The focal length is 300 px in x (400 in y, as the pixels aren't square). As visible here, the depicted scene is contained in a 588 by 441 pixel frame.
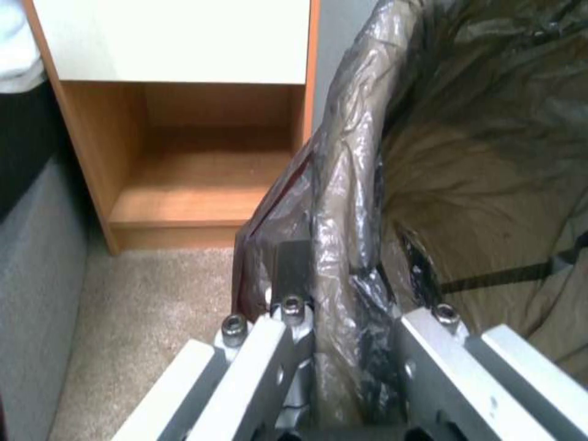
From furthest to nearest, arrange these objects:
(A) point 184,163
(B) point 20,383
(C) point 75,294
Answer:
(A) point 184,163 → (C) point 75,294 → (B) point 20,383

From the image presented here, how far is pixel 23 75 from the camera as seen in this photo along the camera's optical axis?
39.4 centimetres

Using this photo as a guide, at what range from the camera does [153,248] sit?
2.061 feet

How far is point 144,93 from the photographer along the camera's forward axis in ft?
2.398

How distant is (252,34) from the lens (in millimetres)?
409

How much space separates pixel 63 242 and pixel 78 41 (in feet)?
0.863

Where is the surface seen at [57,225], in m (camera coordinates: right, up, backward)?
(-0.401, -0.004, -0.501)

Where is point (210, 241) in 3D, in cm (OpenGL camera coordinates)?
(-17.8, -3.1, -63.6)

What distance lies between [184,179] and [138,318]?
240 mm

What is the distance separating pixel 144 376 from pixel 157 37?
15.19 inches

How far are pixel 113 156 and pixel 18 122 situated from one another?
18.2cm

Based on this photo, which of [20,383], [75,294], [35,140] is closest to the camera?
[20,383]

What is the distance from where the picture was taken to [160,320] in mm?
539

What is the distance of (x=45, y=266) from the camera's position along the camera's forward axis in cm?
44.9

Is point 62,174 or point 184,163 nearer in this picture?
point 62,174

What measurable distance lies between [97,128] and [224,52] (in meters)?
0.290

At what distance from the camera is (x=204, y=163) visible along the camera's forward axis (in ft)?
2.293

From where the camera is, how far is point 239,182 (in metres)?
0.666

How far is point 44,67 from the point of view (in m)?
0.435

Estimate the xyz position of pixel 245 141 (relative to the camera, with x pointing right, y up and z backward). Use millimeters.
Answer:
(-125, 154, -768)

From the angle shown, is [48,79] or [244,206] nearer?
[48,79]

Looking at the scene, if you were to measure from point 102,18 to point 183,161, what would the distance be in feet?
1.088

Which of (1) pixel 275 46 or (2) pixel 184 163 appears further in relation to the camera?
(2) pixel 184 163
